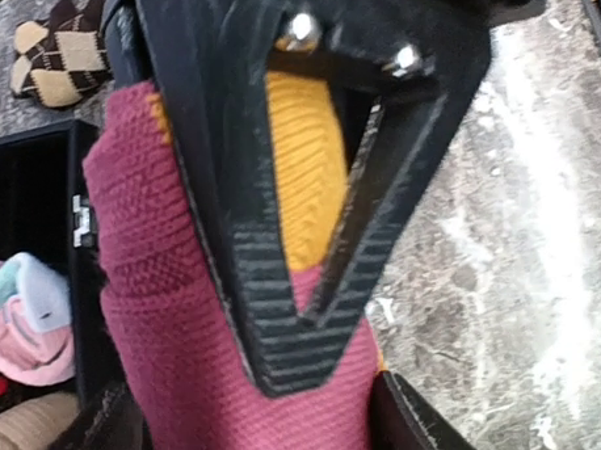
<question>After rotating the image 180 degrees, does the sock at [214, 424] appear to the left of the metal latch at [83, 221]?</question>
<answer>yes</answer>
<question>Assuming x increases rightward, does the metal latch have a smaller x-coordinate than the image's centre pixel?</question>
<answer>yes</answer>
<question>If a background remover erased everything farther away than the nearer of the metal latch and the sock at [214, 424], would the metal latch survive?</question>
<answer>no</answer>
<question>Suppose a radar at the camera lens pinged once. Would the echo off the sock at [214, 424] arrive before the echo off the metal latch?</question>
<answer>yes</answer>
